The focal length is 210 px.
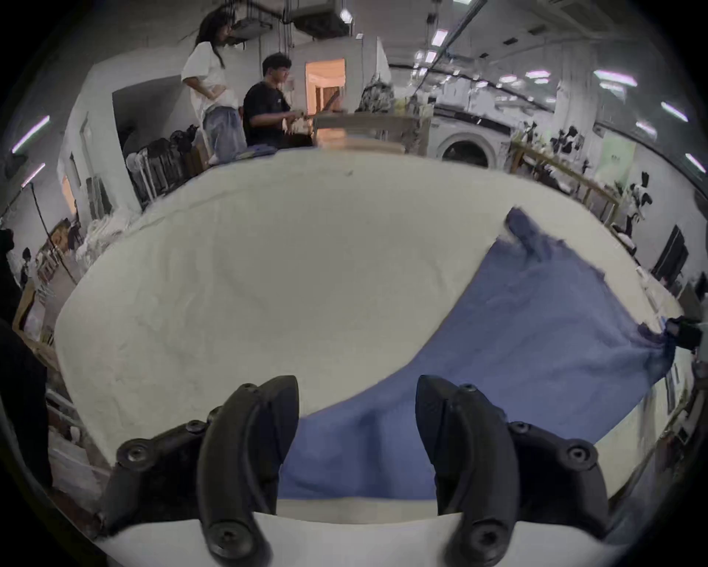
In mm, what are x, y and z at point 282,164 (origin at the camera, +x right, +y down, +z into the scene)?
(-255, -428, 645)

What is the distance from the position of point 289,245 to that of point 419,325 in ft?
0.701

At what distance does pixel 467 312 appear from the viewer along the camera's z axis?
0.742 feet

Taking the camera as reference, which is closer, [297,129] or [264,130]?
[264,130]

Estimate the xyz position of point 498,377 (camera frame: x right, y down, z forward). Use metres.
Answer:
(0.149, 0.096, 0.169)

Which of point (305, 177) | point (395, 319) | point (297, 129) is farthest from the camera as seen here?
point (297, 129)

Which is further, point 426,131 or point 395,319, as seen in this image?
point 426,131

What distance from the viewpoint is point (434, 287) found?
255 mm

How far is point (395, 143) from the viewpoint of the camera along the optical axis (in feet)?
5.062

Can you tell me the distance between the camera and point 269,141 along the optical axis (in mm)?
1246

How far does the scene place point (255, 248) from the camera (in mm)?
296

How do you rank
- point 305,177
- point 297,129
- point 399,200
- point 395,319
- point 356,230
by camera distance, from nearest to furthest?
point 395,319
point 356,230
point 399,200
point 305,177
point 297,129

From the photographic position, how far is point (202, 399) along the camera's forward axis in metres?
0.145

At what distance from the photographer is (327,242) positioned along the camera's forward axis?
310mm

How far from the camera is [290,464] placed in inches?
4.77

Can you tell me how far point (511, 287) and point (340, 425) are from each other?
0.281 m

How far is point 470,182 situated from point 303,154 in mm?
649

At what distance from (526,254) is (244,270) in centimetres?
46.9

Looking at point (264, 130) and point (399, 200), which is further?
point (264, 130)

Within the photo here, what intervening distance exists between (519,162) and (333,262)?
1.763m

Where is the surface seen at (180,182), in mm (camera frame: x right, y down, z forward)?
(-3624, -2118, 3071)

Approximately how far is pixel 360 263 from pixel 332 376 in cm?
15.4

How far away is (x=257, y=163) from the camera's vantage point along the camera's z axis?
67.8 cm
